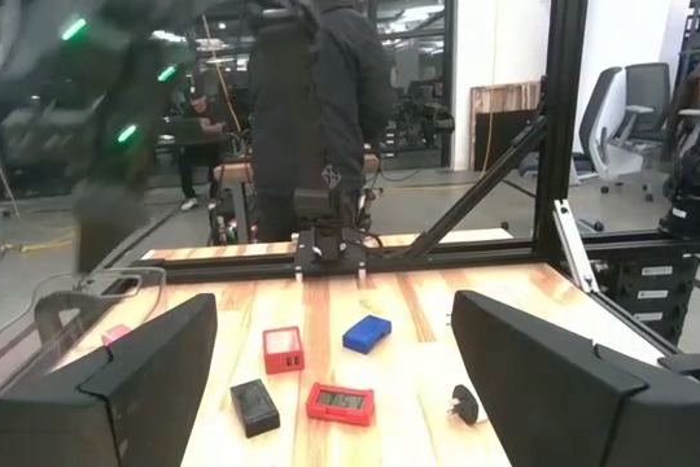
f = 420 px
In the image, is the blue block at (372, 328) up or down from the digital display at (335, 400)?
Answer: up
Quick check: is the hand left or right of the blue block at (372, 328) in the frame?
Answer: left
Does pushing the gripper 10 inches ahead make its fingertips undershoot the blue block at (372, 328)? Return a boolean.
Answer: True
For alignment with the gripper, which side of the frame should the red block at (283, 352) be shifted toward?
Answer: right
How do I get the digital display at (335, 400) to the location of the red block at (283, 352)? Answer in camera directions: left/right, up/down, forward/back. Give it in inches. Use signs: + is right and up and forward.
Answer: [-2.2, 1.2, 2.7]
